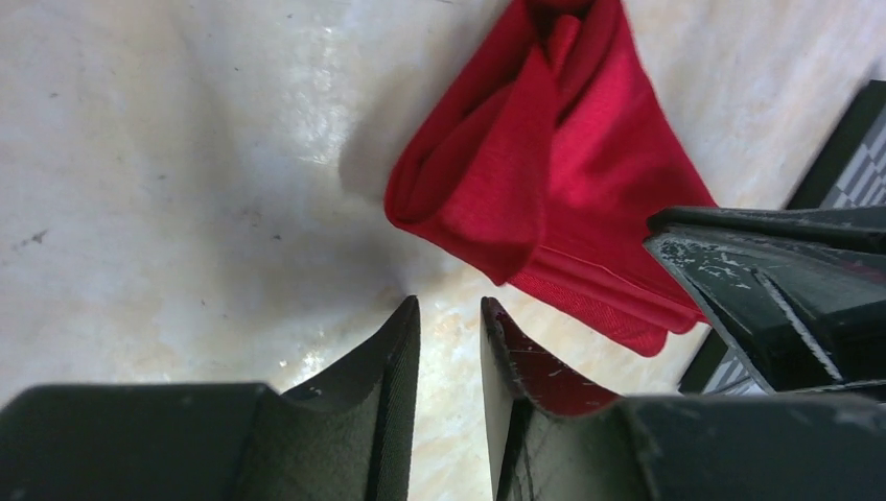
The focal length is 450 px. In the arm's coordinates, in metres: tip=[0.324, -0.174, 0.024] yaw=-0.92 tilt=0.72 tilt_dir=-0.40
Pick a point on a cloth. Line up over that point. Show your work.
Cloth: pixel (542, 162)
Spot straight below the gripper: (432, 294)
Gap right in the picture ≈ 0.017 m
Gap up in the picture ≈ 0.051 m
Picture right, in the arm's axes = (cos(yaw), sin(yaw)) = (cos(-0.92), sin(-0.92)) = (0.606, -0.796)
Picture up, in the arm's axes = (-sin(yaw), cos(yaw)) = (0.796, 0.606)
Move = gap right × picture right + gap up × picture up = 0.017 × (0.606, -0.796) + 0.051 × (0.796, 0.606) = (0.051, 0.017) m
Goal = tip + move = (0.324, -0.174) + (0.051, 0.017) = (0.375, -0.157) m
Distance to move = √(0.051² + 0.017²) = 0.054 m
Already lined up (within 0.02 m)? 0.054 ≥ 0.02, so no
